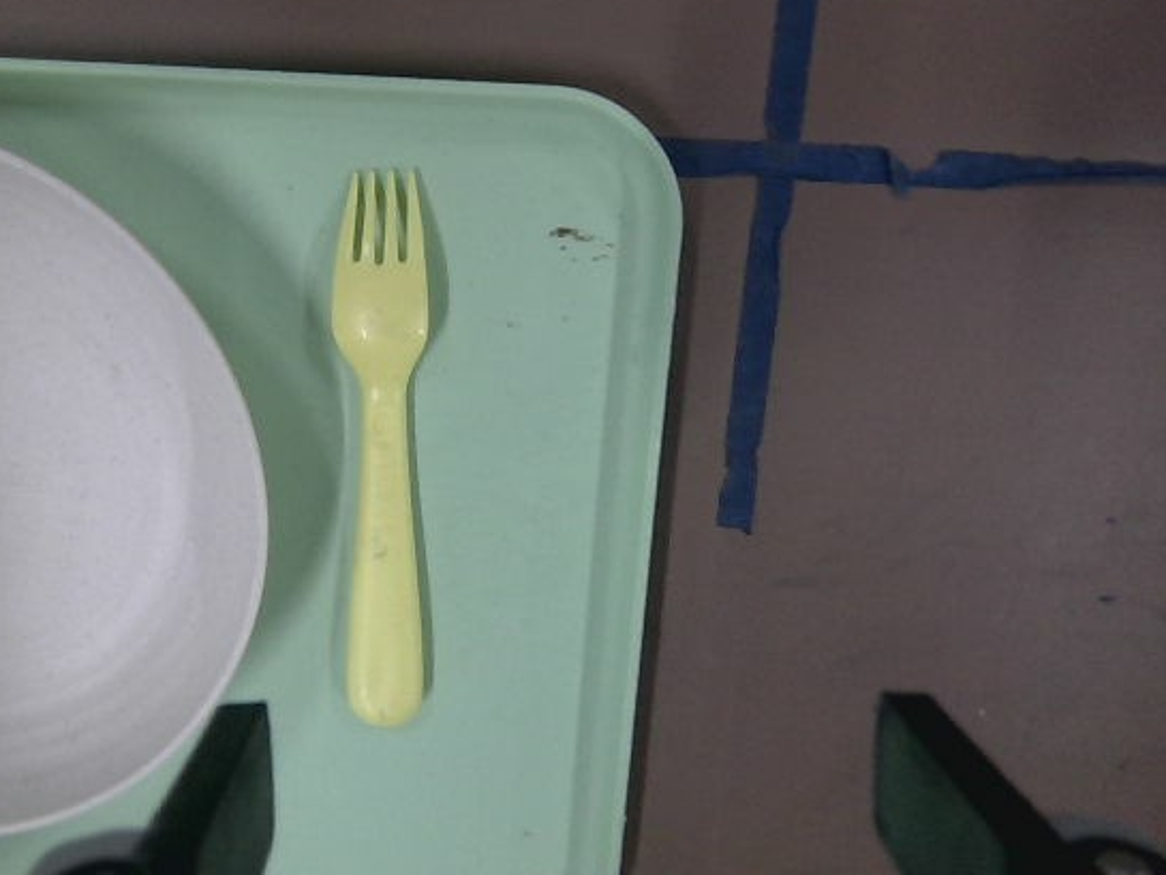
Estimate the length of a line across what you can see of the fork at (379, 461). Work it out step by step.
Actual span: about 15.5 cm
Opposite edges: (379, 182), (379, 724)
Span in pixels = 724 - 182 = 542 px
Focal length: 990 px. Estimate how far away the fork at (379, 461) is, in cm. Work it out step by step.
Depth = focal length * actual span / span in pixels = 990 * 15.5 / 542 = 28.3 cm
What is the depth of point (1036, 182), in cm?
25.8
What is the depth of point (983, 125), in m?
0.255
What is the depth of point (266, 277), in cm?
26.6
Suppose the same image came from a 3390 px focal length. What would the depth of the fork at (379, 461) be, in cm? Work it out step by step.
Depth = focal length * actual span / span in pixels = 3390 * 15.5 / 542 = 96.9 cm
